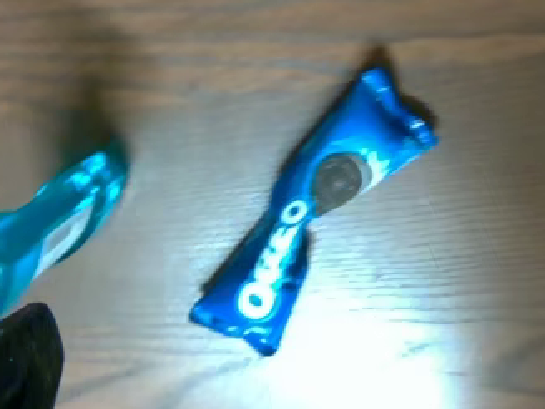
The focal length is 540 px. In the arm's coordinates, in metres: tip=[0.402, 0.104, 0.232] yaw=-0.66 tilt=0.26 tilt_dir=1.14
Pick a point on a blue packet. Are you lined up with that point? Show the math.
Blue packet: at (373, 135)
Going straight down, the gripper lands at: (342, 139)
Error right in the image ≈ 0.017 m
Error up in the image ≈ 0.002 m
Image right, in the arm's axes = (cos(yaw), sin(yaw)) = (cos(-0.66), sin(-0.66)) = (0.790, -0.613)
Image up, in the arm's axes = (-sin(yaw), cos(yaw)) = (0.613, 0.790)
Move = error right * image right + error up * image up = 0.017 * (0.790, -0.613) + 0.002 * (0.613, 0.790) = (0.015, -0.009) m
Target = tip + move = (0.402, 0.104) + (0.015, -0.009) = (0.417, 0.095) m
Distance to move = sqrt(0.015^2 + (-0.009)^2) = 0.017 m
Lined up (within 0.02 m)? 0.017 < 0.02, so yes
